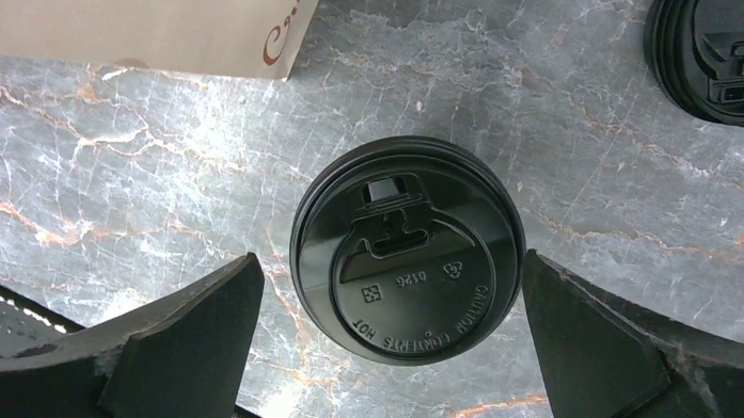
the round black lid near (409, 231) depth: 0.16 m
